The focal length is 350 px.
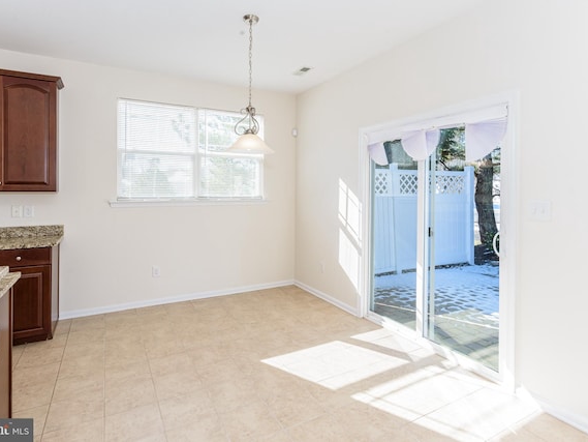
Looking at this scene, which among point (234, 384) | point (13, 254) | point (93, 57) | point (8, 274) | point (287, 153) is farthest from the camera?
point (287, 153)

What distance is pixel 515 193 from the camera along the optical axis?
2448 millimetres

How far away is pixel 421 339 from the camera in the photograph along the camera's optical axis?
3275 millimetres

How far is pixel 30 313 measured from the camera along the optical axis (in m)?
3.19

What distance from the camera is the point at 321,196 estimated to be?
4.67m

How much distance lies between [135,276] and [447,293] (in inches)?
137

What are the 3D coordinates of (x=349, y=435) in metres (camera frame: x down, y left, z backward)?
(1.24, -0.32, -2.05)

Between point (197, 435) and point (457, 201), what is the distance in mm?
2584

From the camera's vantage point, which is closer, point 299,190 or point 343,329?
point 343,329

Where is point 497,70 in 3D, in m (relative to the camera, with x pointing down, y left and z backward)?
(-1.07, -1.46, -2.54)

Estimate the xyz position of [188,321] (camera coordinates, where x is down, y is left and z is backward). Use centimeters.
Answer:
(109, 115, -383)

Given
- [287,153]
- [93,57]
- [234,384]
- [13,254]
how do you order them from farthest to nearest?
[287,153] → [93,57] → [13,254] → [234,384]

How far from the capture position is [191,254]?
4.57 m

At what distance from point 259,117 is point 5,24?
2.78 m

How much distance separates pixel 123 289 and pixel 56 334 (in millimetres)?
872

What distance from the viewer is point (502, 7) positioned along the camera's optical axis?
98.7 inches

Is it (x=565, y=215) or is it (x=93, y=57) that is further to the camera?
(x=93, y=57)

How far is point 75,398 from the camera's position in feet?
7.84

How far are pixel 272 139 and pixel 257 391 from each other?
136 inches

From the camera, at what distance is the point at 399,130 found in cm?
341

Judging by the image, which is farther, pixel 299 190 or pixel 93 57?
pixel 299 190

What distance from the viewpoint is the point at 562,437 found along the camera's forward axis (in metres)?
2.05

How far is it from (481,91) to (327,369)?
7.98 ft
